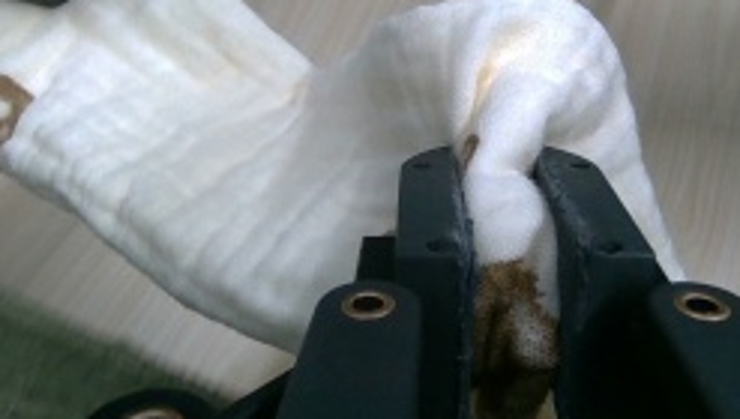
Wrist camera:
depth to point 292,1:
0.44 m.
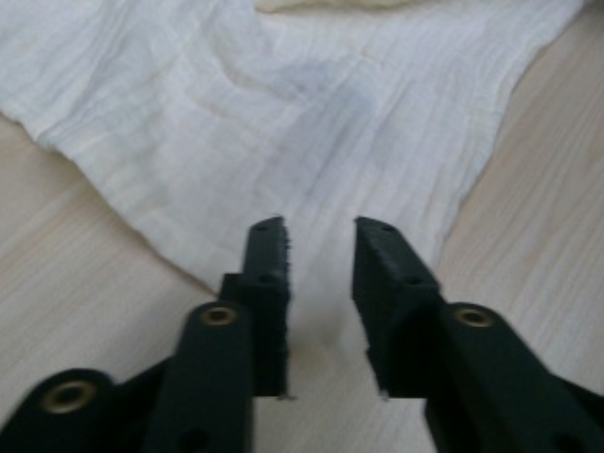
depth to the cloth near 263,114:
0.19 m.
